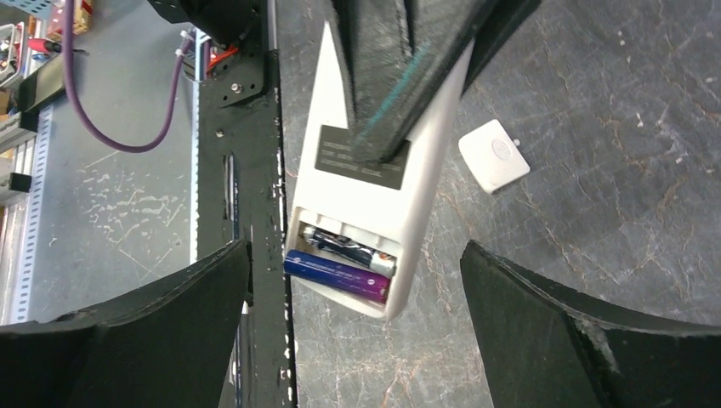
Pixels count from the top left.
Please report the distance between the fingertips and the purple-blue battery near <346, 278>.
Around 16 millimetres, I'd say.

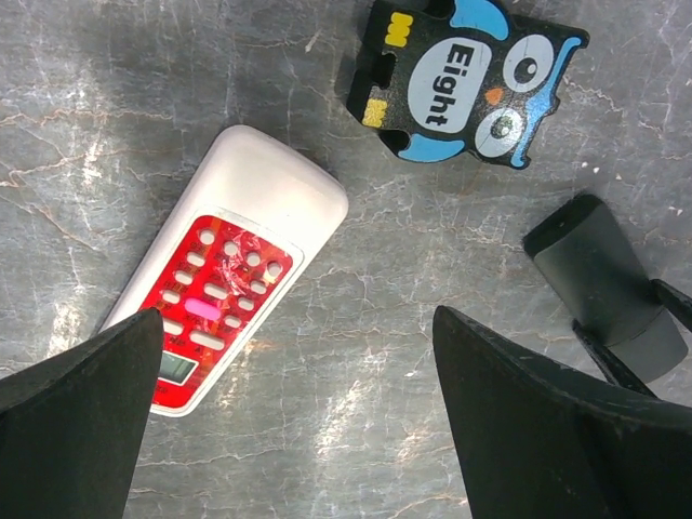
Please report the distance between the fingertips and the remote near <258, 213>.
Around 40 millimetres, I'd say.

